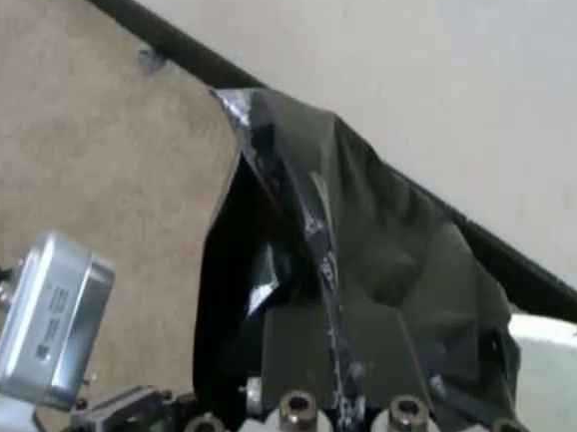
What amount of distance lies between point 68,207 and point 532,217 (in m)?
0.67

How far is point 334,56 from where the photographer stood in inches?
25.09

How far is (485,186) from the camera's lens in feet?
1.84

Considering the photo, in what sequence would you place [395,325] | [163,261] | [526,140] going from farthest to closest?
[163,261]
[526,140]
[395,325]

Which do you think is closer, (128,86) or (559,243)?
(559,243)

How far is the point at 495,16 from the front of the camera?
18.70 inches

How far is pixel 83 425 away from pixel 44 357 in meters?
0.03

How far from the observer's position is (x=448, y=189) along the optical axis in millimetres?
599

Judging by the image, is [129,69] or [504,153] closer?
[504,153]

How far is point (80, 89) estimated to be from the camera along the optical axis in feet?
3.07

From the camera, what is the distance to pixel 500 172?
0.54 metres

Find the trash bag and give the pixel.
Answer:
[356, 254]

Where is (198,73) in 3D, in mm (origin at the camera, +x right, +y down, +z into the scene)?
(-163, -192, 896)

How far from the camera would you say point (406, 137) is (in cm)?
61.1

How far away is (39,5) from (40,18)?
4.0 cm

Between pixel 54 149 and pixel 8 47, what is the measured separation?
29.8 cm

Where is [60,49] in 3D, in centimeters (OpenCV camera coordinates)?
(-46.5, -25.3, 101.0)

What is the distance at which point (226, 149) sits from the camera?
0.83m
